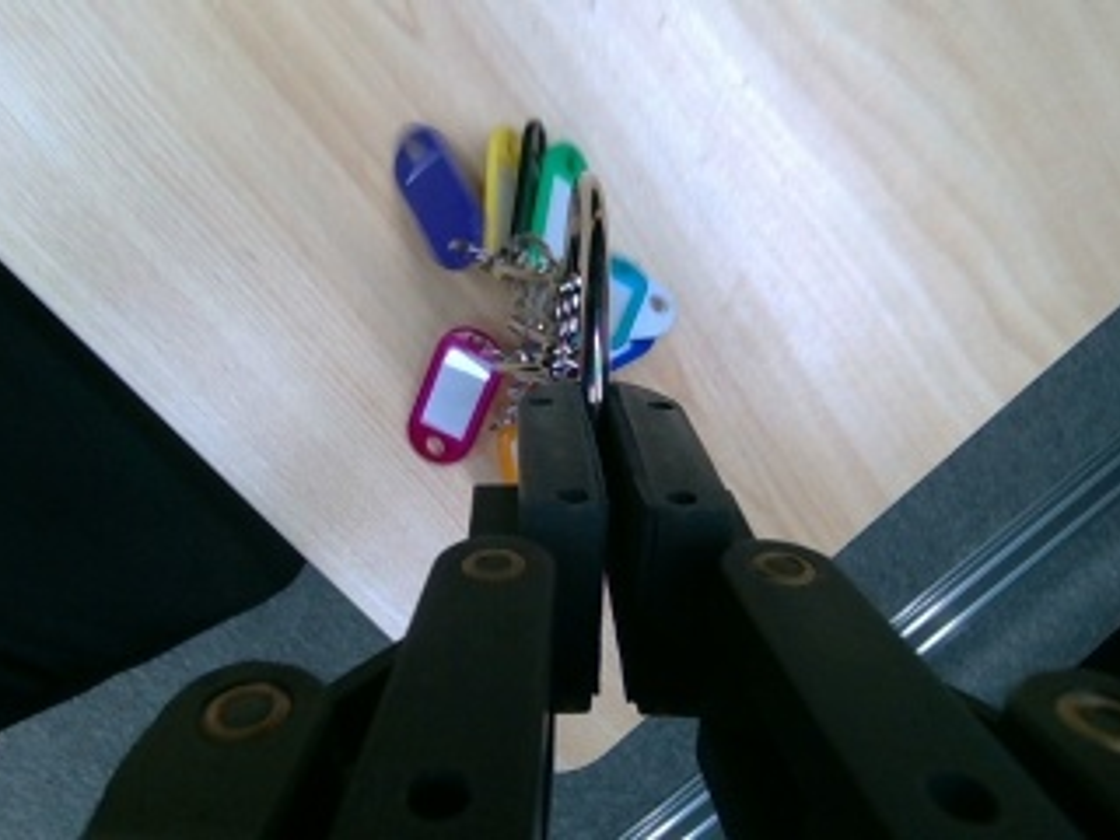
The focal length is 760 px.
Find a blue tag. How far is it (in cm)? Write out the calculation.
Location: (435, 187)
Edges: (407, 133), (471, 254)
Apparent size = √((471 − 407)² + (254 − 133)²) = 137 px
Real size ≈ 4.0 cm
Distance from the camera = focal length × real size ÷ apparent size = 760 × 4.0 ÷ 137 = 22.2 cm
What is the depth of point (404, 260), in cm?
23.7
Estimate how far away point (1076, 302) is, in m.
0.281
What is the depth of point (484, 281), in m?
0.242
